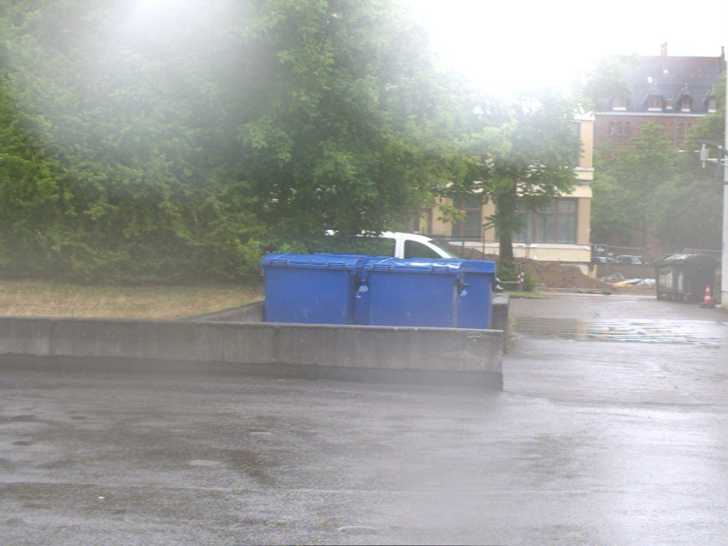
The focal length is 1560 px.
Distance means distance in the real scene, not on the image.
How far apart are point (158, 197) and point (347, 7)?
4.13m

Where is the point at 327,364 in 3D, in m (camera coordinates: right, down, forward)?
(-0.35, 0.88, 15.09)

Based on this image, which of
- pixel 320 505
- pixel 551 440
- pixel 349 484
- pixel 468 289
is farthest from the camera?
pixel 468 289

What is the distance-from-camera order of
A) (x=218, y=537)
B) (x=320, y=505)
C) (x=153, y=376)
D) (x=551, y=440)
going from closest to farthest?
(x=218, y=537)
(x=320, y=505)
(x=551, y=440)
(x=153, y=376)

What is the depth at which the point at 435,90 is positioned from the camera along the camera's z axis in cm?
2617

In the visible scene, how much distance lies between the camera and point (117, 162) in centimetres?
2336

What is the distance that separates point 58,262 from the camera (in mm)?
24695

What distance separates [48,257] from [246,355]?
9.76m

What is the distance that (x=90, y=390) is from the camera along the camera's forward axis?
48.2ft

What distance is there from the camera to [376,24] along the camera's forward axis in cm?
2468

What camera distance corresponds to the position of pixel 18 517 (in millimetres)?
8570

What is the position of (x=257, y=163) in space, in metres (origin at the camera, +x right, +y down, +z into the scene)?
(-1.70, -1.74, 24.99)

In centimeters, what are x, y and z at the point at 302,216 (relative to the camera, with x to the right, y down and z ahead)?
(-108, -97, 2726)

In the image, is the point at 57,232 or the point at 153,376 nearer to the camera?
the point at 153,376

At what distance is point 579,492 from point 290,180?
15848mm

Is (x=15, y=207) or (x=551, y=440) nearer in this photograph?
(x=551, y=440)

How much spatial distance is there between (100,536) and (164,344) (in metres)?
7.16

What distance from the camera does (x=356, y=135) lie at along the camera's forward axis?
1061 inches

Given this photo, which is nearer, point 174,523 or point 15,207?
point 174,523

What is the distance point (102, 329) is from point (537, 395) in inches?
174

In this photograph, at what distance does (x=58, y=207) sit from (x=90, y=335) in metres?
9.48

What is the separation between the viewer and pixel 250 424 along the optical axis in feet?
41.9

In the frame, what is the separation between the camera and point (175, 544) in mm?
8048
